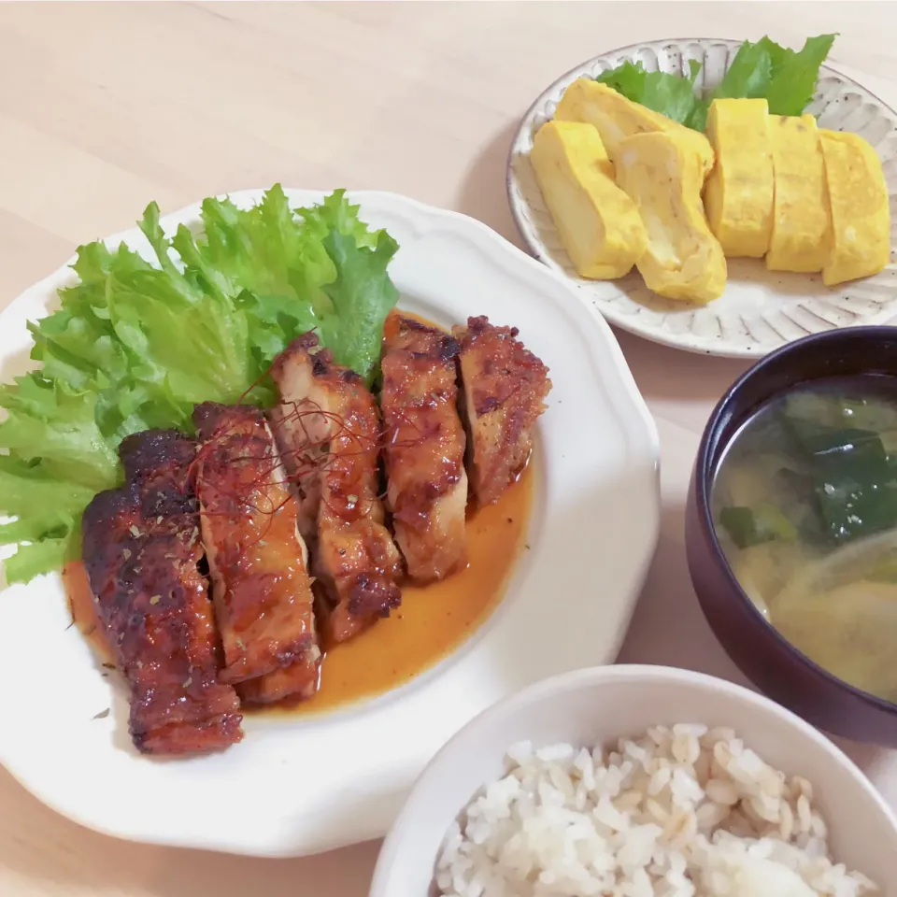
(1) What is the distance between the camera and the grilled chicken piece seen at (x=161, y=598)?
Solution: 37.9 centimetres
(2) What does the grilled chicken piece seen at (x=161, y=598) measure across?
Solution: 3.2 centimetres
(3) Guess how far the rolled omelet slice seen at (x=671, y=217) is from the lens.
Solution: 45.7 centimetres
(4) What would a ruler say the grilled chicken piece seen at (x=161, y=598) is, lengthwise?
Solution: 9.6 centimetres
